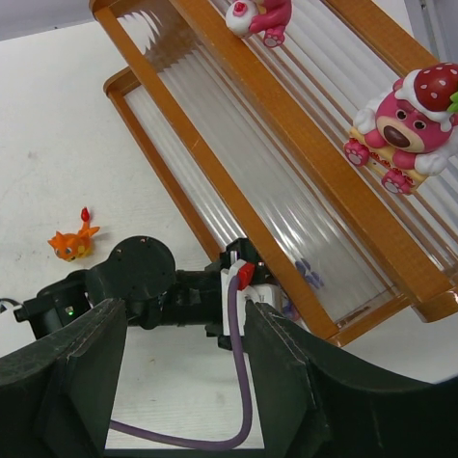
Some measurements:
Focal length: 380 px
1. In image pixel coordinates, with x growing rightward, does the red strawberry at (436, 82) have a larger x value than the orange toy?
yes
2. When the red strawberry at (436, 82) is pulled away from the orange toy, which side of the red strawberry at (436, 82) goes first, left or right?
right
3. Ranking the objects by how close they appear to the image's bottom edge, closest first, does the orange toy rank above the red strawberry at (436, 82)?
yes
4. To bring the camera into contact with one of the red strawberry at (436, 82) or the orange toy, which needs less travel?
the red strawberry
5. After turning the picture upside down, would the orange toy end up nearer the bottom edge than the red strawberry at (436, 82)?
no
